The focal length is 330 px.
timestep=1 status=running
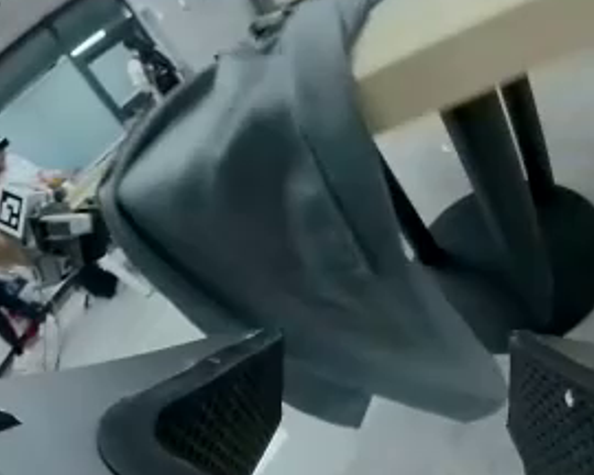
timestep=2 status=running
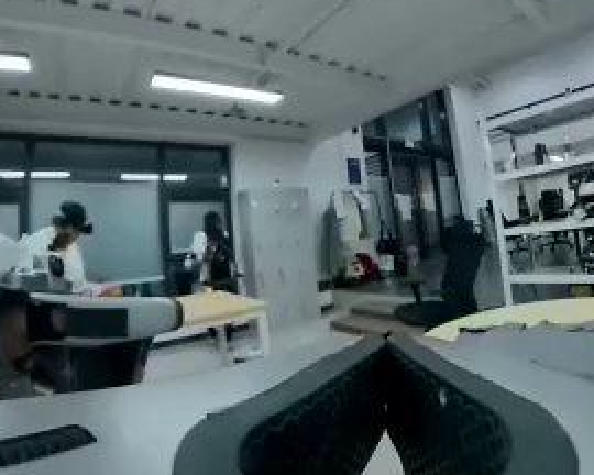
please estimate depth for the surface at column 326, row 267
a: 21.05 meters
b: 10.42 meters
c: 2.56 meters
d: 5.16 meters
d
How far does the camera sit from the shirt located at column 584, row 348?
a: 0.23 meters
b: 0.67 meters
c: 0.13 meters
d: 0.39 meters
b
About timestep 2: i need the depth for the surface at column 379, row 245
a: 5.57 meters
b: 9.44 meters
a
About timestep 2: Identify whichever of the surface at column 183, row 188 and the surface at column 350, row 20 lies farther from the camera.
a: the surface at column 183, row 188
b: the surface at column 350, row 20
a
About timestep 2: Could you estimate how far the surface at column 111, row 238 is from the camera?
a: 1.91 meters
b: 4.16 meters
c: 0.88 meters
b
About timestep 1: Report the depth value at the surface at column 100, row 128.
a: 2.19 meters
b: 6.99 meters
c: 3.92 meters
c
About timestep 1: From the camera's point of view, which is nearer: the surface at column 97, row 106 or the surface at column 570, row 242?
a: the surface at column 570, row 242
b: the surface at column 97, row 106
a
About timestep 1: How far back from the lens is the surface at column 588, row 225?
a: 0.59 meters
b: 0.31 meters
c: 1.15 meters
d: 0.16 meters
a
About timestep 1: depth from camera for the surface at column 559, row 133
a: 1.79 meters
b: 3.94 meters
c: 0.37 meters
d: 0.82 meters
d
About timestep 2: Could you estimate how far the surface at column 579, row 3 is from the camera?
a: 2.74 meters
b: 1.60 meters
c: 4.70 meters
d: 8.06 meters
b
